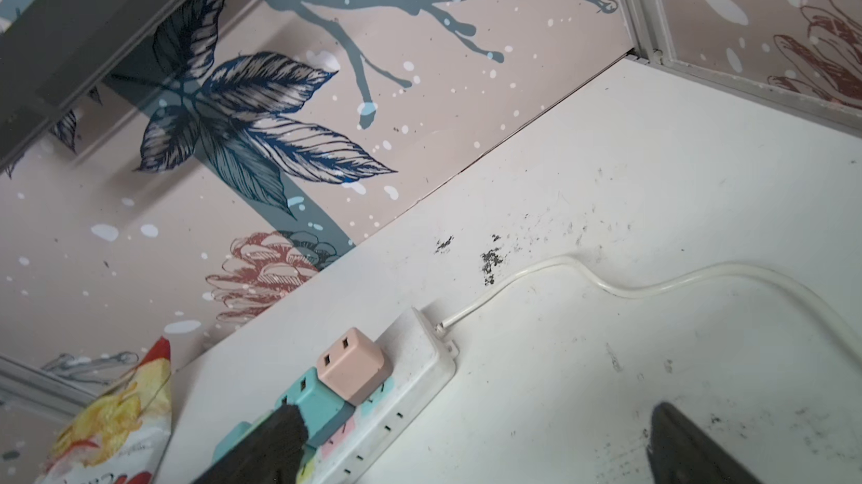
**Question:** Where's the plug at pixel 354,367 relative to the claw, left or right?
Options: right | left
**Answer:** left

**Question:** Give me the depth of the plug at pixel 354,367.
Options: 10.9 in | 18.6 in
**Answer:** 10.9 in

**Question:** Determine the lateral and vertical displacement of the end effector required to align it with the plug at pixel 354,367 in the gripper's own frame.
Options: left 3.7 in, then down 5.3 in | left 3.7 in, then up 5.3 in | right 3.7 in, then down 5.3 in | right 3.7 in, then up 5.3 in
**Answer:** left 3.7 in, then down 5.3 in

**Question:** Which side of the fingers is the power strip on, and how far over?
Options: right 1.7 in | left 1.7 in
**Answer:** left 1.7 in

